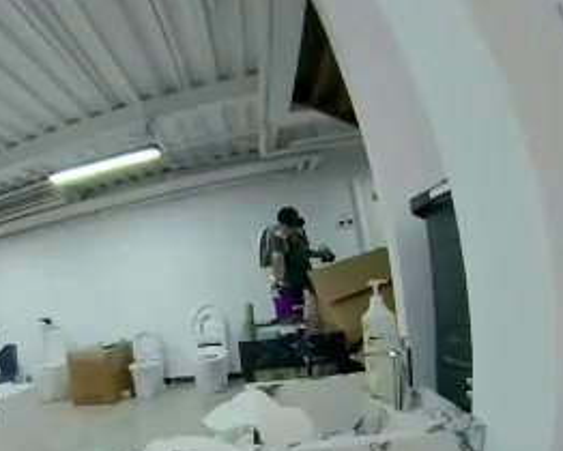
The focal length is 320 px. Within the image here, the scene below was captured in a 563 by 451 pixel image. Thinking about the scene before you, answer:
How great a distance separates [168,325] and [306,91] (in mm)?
2965

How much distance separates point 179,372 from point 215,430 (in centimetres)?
346.2

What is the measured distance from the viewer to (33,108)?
2.22 metres

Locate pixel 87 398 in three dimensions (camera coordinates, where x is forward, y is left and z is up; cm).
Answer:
(279.7, 207.2, -190.6)

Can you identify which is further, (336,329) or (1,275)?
(1,275)

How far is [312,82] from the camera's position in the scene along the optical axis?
287.4 centimetres

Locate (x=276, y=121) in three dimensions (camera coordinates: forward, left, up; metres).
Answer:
(3.230, 0.024, 0.994)

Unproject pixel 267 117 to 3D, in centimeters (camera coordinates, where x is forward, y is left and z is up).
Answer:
(312.8, 9.9, 100.9)

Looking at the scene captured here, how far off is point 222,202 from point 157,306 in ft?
5.06

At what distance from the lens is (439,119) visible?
629mm

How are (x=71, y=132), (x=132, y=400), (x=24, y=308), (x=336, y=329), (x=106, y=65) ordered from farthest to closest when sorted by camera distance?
(x=24, y=308) → (x=132, y=400) → (x=71, y=132) → (x=106, y=65) → (x=336, y=329)

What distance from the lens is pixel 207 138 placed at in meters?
3.53

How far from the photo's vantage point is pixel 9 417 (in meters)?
1.39

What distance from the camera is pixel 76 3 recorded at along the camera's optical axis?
60.97 inches

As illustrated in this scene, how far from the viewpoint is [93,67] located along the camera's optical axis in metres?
2.14

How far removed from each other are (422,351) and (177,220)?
338.1 centimetres

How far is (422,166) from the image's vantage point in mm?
1244

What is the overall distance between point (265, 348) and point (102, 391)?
2.61 metres

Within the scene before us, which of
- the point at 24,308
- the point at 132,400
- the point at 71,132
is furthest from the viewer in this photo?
the point at 24,308

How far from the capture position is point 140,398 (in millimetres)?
3076

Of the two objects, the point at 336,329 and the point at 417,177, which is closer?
the point at 417,177

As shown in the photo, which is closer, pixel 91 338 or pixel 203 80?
pixel 203 80

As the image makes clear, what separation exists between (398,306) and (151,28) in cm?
220.9
